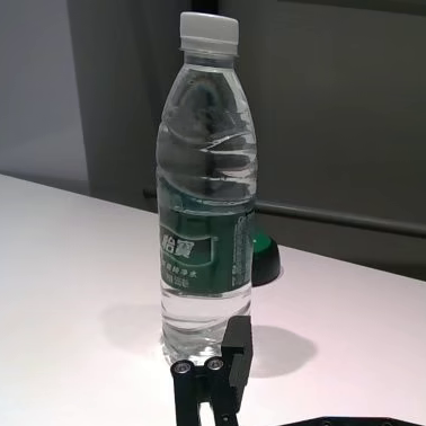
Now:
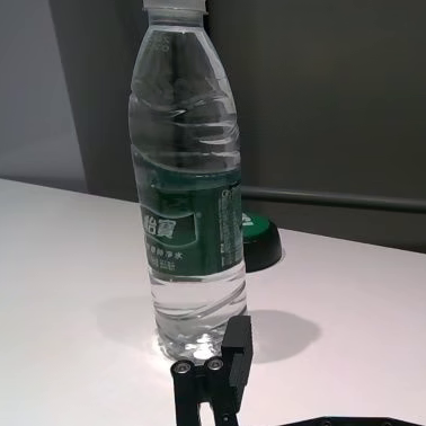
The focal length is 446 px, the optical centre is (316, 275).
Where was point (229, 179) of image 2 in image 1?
[246, 207]
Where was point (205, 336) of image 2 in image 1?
[210, 349]
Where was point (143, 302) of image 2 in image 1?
[150, 311]
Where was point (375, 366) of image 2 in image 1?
[367, 387]
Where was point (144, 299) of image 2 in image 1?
[152, 308]
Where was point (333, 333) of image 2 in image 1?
[328, 352]
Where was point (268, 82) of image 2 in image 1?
[273, 98]
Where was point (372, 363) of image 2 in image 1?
[364, 383]
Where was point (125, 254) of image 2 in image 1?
[130, 261]
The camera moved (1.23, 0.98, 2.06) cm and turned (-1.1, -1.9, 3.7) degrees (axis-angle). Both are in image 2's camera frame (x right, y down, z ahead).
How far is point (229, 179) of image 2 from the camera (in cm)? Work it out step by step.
In image 1: (246, 207)
Lens distortion: small
With the camera's turn undone = (246, 207) rotated by (1.1, 1.9, -3.7) degrees = (256, 203)
Parallax in x = 256 - 229 = 27 px
Pixels from centre = 256 - 316 = -60 px
Depth = (focal length × move right - pixels from centre × move ahead) / parallax = (446 × 1.23 - (-60) × 2.06) / 27 = (548.58 - (-123.6)) / 27 = 672.18 / 27 = 24.9 cm
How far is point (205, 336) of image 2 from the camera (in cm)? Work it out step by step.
In image 1: (210, 349)
Lens distortion: small
With the camera's turn undone = (210, 349) rotated by (1.1, 1.9, -3.7) degrees = (230, 346)
Parallax in x = 230 - 205 = 25 px
Pixels from centre = 230 - 316 = -86 px
Depth = (focal length × move right - pixels from centre × move ahead) / parallax = (446 × 1.23 - (-86) × 2.06) / 25 = (548.58 - (-177.16)) / 25 = 725.74 / 25 = 29.0 cm
